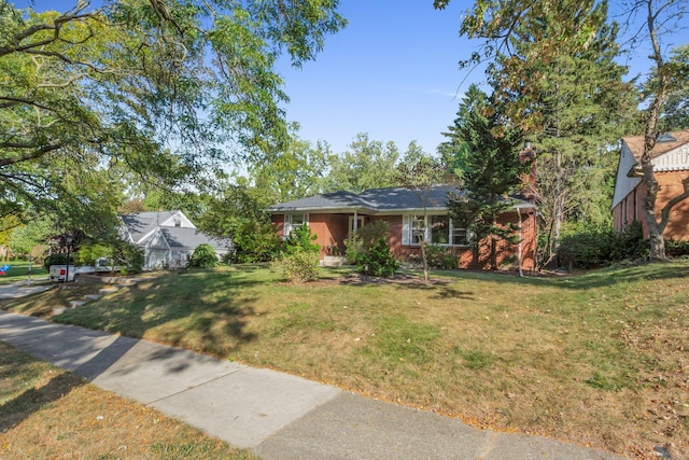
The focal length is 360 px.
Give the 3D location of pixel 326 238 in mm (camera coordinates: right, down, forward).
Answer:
(-908, 440, 18312)

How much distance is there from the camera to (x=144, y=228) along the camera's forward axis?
26.0m

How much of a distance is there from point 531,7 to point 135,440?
8028mm

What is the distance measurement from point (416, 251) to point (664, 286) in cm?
1007

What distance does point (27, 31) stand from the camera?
255 inches

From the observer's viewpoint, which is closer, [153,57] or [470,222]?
[153,57]

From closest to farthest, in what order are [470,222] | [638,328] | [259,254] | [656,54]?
[638,328] < [656,54] < [470,222] < [259,254]

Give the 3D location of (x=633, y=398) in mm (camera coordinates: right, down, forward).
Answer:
(2989, 1737, 3703)

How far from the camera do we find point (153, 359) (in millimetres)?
5746

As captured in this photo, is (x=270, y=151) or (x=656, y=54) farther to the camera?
(x=656, y=54)

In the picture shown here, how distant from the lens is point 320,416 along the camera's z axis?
12.3 feet

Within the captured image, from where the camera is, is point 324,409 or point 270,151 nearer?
point 324,409

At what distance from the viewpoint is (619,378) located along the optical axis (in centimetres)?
407

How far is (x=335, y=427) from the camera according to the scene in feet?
11.6

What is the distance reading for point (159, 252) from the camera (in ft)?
82.6

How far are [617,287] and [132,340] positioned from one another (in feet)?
33.7

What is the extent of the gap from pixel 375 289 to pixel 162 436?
5.91 metres

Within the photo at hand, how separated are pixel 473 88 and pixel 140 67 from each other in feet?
80.9

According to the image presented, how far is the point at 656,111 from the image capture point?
35.9 feet

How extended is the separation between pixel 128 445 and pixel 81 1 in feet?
26.3

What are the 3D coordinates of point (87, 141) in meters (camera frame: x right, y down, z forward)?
(-5.94, -2.04, 8.28)

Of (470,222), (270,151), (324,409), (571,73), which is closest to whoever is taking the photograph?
(324,409)

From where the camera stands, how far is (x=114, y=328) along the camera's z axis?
7578 millimetres
